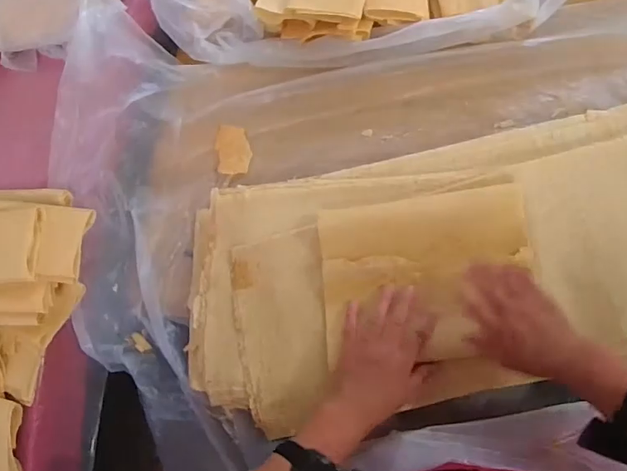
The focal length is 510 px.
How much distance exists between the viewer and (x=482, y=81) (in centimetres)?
73.6

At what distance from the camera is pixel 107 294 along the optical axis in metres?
0.733

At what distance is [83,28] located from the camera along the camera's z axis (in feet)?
2.150

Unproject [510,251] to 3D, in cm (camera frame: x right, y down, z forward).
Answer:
(23.4, 2.5, 57.8)

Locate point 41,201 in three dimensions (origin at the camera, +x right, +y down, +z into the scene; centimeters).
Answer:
(-37.4, -3.3, 62.6)

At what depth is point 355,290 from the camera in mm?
614

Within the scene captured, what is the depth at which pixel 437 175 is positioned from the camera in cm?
65.1

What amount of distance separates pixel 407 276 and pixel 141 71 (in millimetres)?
487

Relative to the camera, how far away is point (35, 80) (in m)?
0.801

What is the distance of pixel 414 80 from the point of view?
0.751 meters

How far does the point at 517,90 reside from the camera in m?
0.723

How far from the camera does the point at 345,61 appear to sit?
0.766 metres

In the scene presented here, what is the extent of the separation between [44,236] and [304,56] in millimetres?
485

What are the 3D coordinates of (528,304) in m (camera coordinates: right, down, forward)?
(0.214, 0.076, 0.478)
